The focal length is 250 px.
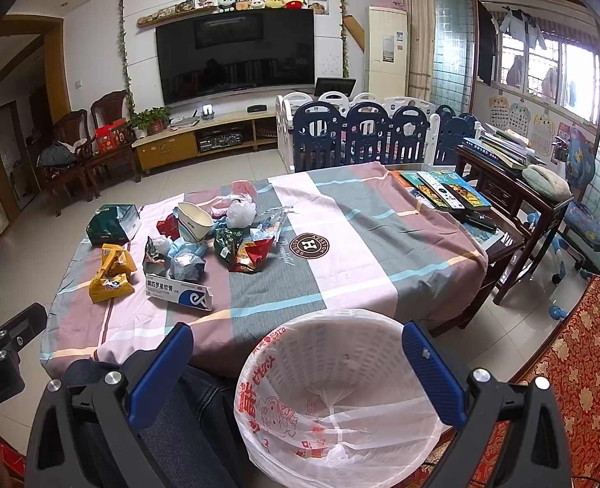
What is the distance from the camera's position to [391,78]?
7.240ft

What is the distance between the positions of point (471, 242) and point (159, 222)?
2.396ft

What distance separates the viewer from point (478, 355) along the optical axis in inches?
27.99

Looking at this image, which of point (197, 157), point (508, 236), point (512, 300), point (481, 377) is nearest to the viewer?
point (481, 377)

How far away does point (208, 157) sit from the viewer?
242.3 cm

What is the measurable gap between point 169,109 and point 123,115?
0.58 meters

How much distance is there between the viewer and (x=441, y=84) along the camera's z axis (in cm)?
218.8

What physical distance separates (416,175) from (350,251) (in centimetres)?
43.6

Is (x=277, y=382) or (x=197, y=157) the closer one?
(x=277, y=382)

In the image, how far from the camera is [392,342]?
0.36 meters

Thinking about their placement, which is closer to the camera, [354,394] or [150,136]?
[354,394]

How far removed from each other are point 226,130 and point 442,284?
2.38 m

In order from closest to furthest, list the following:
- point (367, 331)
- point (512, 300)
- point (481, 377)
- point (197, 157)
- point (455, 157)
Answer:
1. point (481, 377)
2. point (367, 331)
3. point (512, 300)
4. point (455, 157)
5. point (197, 157)

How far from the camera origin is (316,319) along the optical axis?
373 millimetres

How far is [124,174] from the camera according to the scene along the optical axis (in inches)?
92.75

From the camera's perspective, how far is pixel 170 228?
0.54 m

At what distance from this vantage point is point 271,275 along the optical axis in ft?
1.50

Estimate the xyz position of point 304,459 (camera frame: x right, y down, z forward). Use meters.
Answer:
(0.008, 0.374, 0.322)

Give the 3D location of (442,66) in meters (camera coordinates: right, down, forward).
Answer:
(1.651, -2.082, 2.051)

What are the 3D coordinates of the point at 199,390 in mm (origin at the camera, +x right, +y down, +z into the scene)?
(-135, 196, 279)

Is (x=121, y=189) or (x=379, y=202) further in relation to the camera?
(x=121, y=189)

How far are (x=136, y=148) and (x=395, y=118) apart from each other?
2.34 m

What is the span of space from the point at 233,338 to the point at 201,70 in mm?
2747
